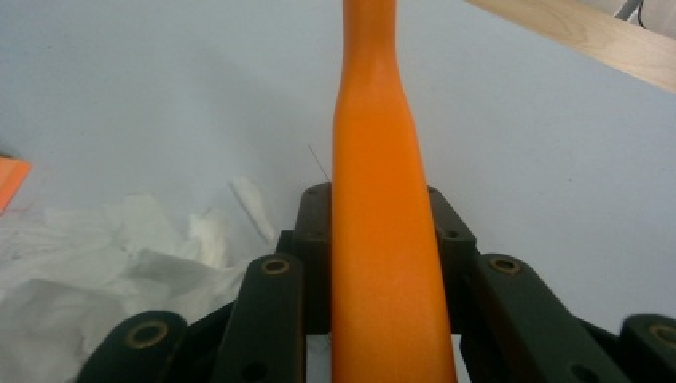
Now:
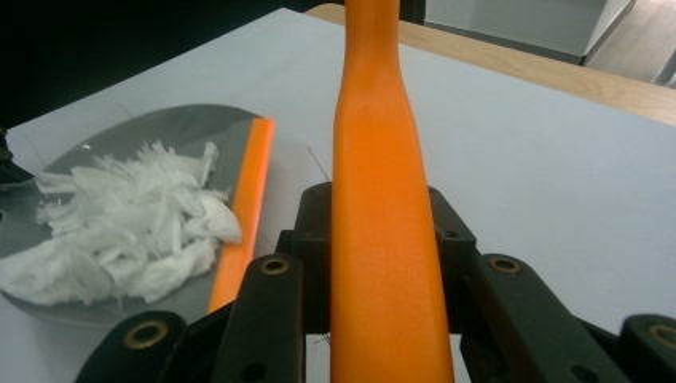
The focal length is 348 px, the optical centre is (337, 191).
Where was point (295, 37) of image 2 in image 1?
out of view
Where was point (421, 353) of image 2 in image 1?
moved
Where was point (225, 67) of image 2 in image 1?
out of view
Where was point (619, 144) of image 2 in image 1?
[614, 126]
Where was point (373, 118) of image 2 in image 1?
moved
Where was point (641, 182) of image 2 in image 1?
[644, 195]
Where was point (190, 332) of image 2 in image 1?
on the gripper
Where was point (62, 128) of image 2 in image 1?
out of view
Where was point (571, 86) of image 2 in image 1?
[550, 26]
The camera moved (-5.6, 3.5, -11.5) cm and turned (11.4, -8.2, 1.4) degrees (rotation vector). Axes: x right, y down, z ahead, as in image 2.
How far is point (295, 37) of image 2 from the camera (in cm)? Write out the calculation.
Same point in image 1: out of view, so can't triangulate
Estimated depth ≈ 47.3 cm
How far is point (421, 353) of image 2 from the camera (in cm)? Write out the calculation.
Same point in image 1: it moved, so can't triangulate
Estimated depth ≈ 6.2 cm
